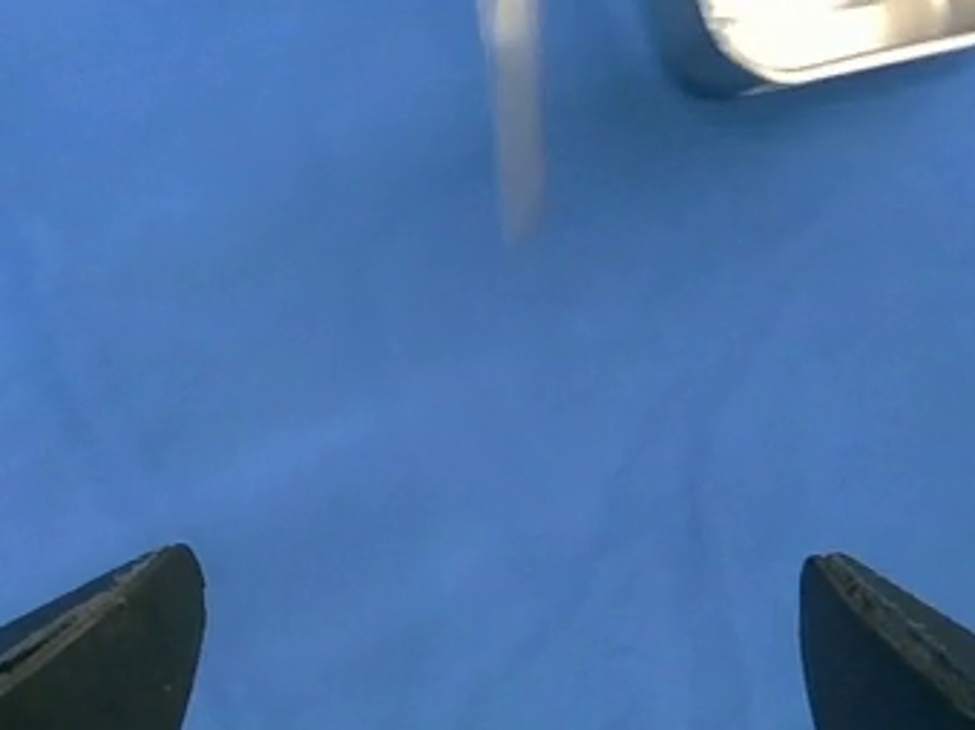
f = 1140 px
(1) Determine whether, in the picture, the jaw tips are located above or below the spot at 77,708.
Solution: In the picture, the jaw tips are above the spot at 77,708.
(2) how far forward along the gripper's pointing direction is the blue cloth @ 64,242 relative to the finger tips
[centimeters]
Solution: Something like 17.3 cm.
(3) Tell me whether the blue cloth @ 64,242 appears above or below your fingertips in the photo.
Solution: The blue cloth @ 64,242 appears above the fingertips in the photo.
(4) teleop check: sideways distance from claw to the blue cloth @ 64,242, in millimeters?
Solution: Something like 138 mm to the left.
